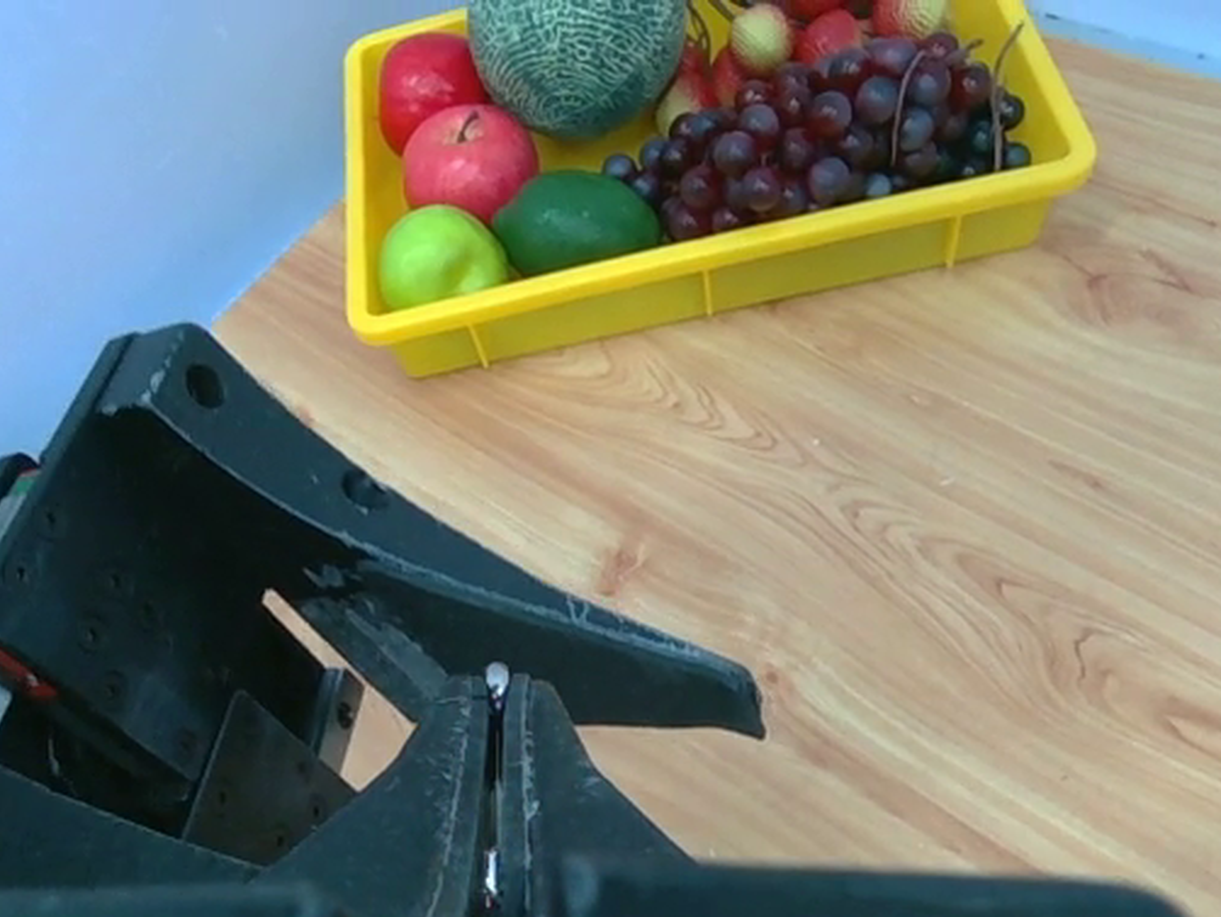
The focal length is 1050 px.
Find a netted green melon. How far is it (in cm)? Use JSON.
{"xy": [577, 59], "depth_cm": 54.6}
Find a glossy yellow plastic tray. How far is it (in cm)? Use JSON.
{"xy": [978, 217], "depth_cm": 51.3}
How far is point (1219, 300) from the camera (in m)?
0.50
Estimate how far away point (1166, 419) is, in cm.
48.1
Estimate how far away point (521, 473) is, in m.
0.55
